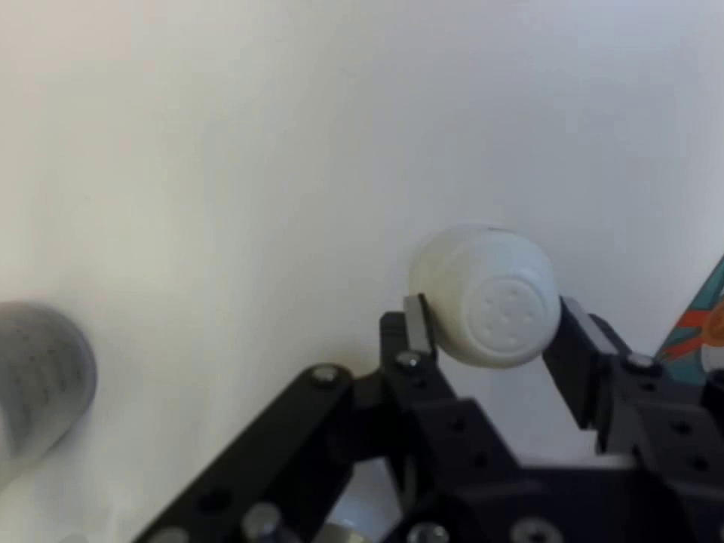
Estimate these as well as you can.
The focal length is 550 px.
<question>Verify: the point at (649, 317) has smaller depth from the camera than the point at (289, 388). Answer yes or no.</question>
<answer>No</answer>
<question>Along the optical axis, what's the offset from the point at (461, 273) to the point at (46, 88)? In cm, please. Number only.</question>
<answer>10</answer>
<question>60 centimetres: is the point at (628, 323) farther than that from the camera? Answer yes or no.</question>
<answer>No</answer>
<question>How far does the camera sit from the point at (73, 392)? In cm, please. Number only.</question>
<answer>23</answer>
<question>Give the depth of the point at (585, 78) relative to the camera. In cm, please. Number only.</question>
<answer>25</answer>
